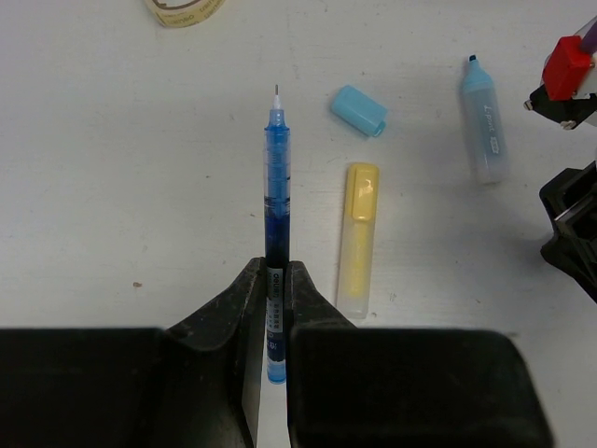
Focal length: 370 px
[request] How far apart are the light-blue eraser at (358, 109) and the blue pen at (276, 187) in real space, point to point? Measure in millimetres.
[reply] 175 mm
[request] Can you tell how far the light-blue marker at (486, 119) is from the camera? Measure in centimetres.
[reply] 28.0 cm
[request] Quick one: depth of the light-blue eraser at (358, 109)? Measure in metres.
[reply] 0.278 m
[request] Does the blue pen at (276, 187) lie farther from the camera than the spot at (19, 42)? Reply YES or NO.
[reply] NO
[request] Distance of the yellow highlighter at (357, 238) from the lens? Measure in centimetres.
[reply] 27.3 cm
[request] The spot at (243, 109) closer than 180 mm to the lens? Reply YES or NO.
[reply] NO
